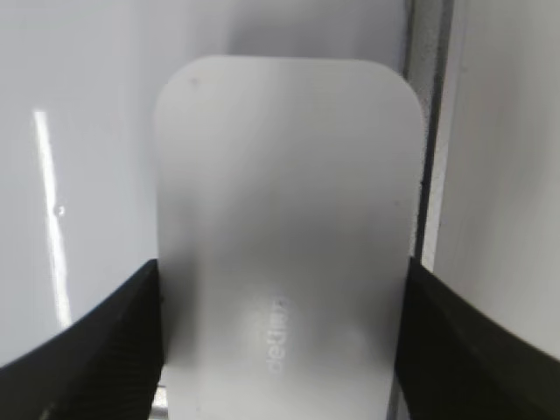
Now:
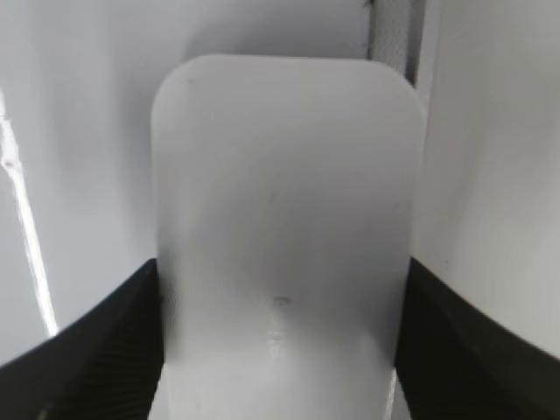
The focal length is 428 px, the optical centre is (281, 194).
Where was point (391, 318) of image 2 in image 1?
on the gripper
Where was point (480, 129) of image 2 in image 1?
out of view
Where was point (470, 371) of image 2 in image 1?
on the gripper
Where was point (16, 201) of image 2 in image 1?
out of view
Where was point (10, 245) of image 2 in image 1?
out of view
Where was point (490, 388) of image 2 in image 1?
on the gripper
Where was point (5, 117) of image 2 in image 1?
out of view
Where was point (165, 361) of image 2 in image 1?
moved
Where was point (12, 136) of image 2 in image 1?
out of view
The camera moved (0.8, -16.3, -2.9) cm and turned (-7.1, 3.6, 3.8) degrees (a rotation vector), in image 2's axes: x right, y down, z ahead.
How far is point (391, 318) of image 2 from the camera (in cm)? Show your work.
In image 1: it moves with the camera, so can't triangulate
Depth by eye ≈ 10.8 cm
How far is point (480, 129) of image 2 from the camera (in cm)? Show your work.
In image 1: out of view, so can't triangulate
Depth by eye ≈ 13.5 cm
